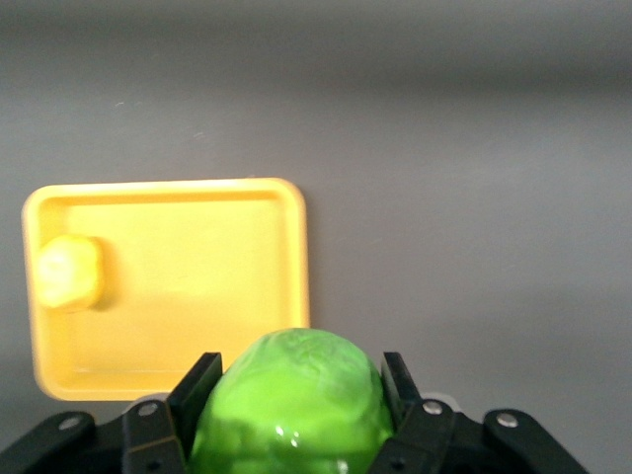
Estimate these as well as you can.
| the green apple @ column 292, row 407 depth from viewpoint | 4.8 in |
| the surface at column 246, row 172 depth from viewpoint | 18.2 in |
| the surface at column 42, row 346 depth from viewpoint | 17.6 in |
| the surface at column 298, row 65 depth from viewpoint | 17.8 in |
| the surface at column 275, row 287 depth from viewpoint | 18.6 in |
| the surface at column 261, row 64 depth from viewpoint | 17.8 in |
